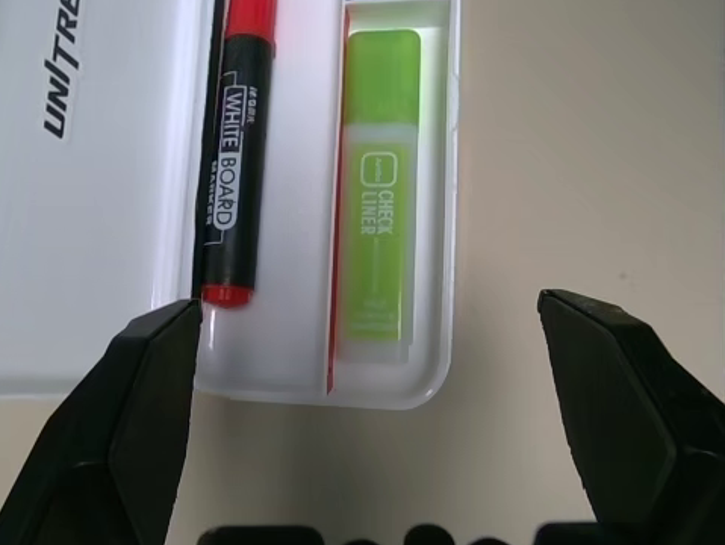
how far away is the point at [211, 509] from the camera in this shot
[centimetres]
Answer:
19.3 centimetres.
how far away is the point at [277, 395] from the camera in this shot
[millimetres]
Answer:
The camera is 191 millimetres from the point at [277, 395].
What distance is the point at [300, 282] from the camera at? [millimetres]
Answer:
I'd say 200 millimetres.
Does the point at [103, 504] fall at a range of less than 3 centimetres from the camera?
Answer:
Nope.
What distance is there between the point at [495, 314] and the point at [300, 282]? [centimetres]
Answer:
Approximately 6.5 centimetres.
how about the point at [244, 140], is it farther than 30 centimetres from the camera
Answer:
Nope.
